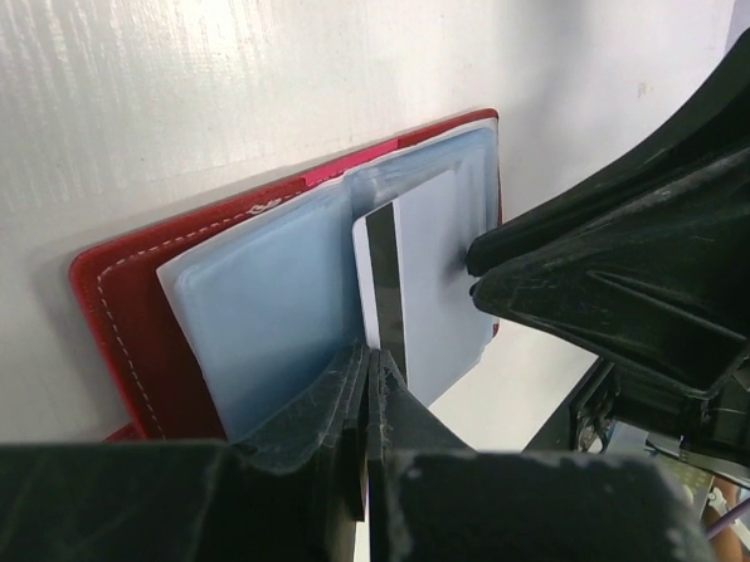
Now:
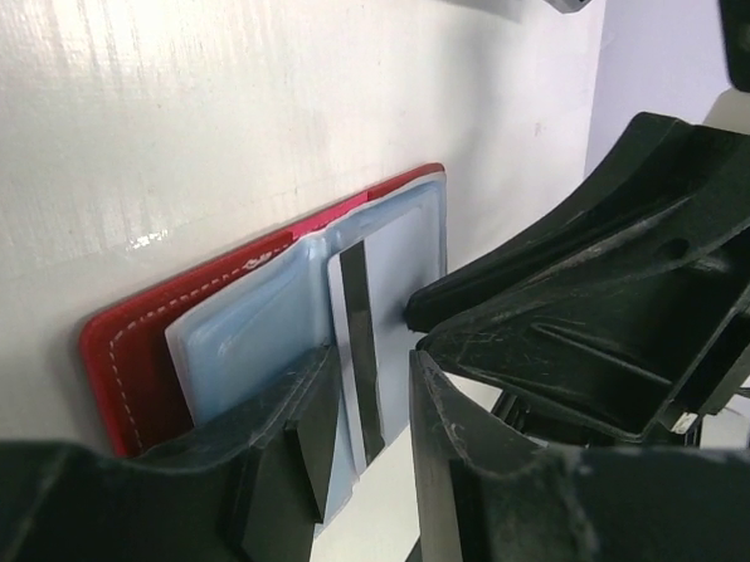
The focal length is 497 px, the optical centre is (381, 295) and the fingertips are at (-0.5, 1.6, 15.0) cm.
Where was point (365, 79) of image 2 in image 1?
[426, 31]
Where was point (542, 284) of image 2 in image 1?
[600, 230]
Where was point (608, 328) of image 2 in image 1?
[677, 278]
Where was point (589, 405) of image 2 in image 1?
[654, 357]
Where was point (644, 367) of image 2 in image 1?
[716, 321]
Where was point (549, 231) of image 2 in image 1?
[623, 173]
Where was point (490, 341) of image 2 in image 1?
[542, 287]
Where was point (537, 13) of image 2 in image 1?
out of view
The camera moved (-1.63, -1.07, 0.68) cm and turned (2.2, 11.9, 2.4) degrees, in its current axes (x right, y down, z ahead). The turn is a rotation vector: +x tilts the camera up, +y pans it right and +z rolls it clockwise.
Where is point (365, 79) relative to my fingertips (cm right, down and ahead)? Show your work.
Same point in image 1: (426, 31)
Lens distortion: small
Corrected for the turn = (426, 31) rotated by (-2.2, -11.9, -2.4) degrees = (312, 54)
Shift in x = 312 - 365 = -53 px
Pixels from centre = 312 - 381 = -69 px
Depth = (focal length × move right - pixels from centre × move ahead) / shift = (497 × (-1.63) - (-69) × 0.68) / (-53) = (-810.11 - (-46.92)) / (-53) = -763.19 / (-53) = 14.4 cm
Right of the camera = (x - centre x) × depth / focal length = (365 - 381) × 14.4 / 497 = -0.5 cm
Down from the camera = (y - centre y) × depth / focal length = (79 - 295) × 14.4 / 497 = -6.3 cm
From the fingertips = (right, down, depth) - fingertips = (-0.5, -6.3, 14.4) - (-0.5, 1.6, 15.0) = (0.0, -7.9, -0.6) cm
Between the fingers? no
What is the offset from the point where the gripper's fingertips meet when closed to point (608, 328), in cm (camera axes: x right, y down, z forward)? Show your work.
Same point in image 1: (677, 278)
Lens distortion: small
Corrected for the turn = (677, 278) rotated by (-2.2, -11.9, -2.4) degrees = (550, 289)
Shift in x = 550 - 608 = -58 px
Pixels from centre = 550 - 381 = 169 px
Depth = (focal length × move right - pixels from centre × move ahead) / shift = (497 × (-1.63) - 169 × 0.68) / (-58) = (-810.11 - 114.92) / (-58) = -925.03 / (-58) = 15.9 cm
Right of the camera = (x - centre x) × depth / focal length = (608 - 381) × 15.9 / 497 = 7.3 cm
Down from the camera = (y - centre y) × depth / focal length = (328 - 295) × 15.9 / 497 = 1.1 cm
From the fingertips = (right, down, depth) - fingertips = (7.3, 1.1, 15.9) - (-0.5, 1.6, 15.0) = (7.8, -0.5, 0.9) cm
Between the fingers? no
